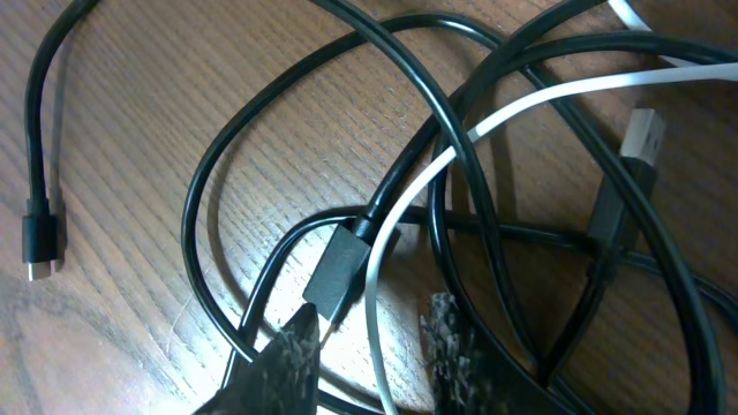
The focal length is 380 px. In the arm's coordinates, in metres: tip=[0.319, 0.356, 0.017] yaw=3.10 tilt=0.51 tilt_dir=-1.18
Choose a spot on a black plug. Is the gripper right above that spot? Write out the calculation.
Black plug: at (39, 220)
Spot straight below the gripper: (379, 323)
Gap right in the image: about -0.133 m
Gap up in the image: about 0.029 m
Image right, in the arm's axes = (cos(yaw), sin(yaw)) = (cos(3.10), sin(3.10)) = (-0.999, 0.042)
Image up, in the arm's axes = (-sin(yaw), cos(yaw)) = (-0.042, -0.999)
Move = gap right * image right + gap up * image up = -0.133 * (-0.999, 0.042) + 0.029 * (-0.042, -0.999) = (0.132, -0.035) m
Goal = tip + move = (0.319, 0.356) + (0.132, -0.035) = (0.451, 0.321) m
Distance to move = sqrt(0.132^2 + (-0.035)^2) = 0.137 m
Lined up (within 0.02 m)? 0.137 >= 0.02, so no
